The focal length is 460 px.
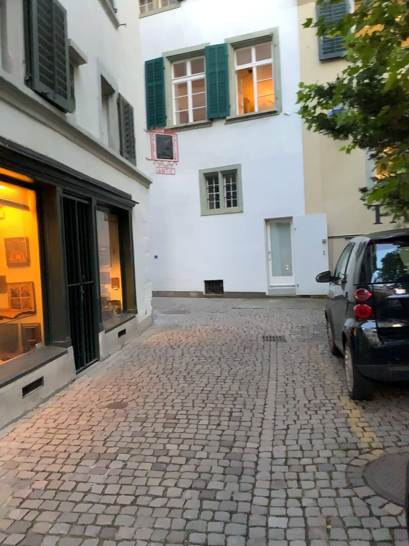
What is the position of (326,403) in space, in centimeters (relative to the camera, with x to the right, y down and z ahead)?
(110, 122, 408)

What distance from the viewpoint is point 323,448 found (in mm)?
3186

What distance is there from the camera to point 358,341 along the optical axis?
394 cm

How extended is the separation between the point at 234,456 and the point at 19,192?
3191 mm

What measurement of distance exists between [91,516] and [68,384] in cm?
255

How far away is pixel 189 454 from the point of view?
316 centimetres

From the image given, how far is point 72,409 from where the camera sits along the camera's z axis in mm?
4062

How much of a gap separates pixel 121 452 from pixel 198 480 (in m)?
0.67

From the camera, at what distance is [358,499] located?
251 cm

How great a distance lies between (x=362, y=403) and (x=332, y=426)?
637 mm

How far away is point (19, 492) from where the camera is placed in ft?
8.76

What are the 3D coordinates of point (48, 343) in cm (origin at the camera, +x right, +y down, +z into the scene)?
(-167, 83, 493)

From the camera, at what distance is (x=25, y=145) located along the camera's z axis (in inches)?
163

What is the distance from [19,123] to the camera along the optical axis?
13.8ft

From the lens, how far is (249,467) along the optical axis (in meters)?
2.96

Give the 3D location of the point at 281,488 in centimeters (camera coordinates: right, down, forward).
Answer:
(46, 130, 269)
